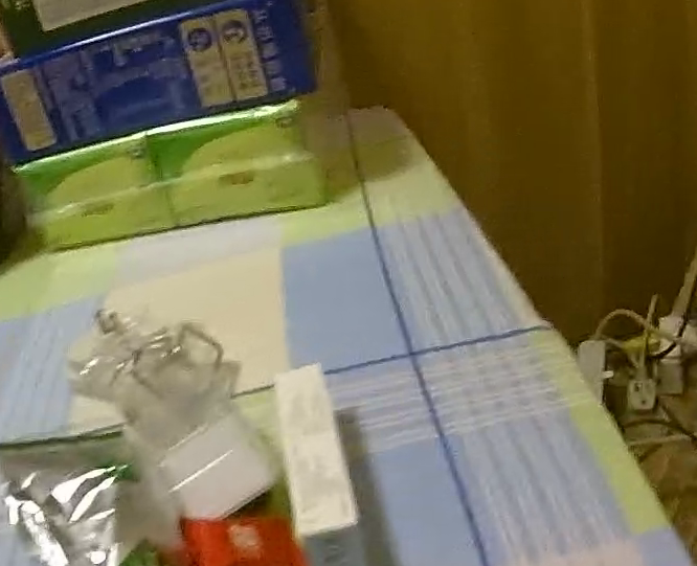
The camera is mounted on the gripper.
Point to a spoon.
Not visible
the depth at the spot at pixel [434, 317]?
50.9 cm
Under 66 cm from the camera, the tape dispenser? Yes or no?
Not visible
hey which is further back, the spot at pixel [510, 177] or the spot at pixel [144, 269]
The spot at pixel [510, 177]
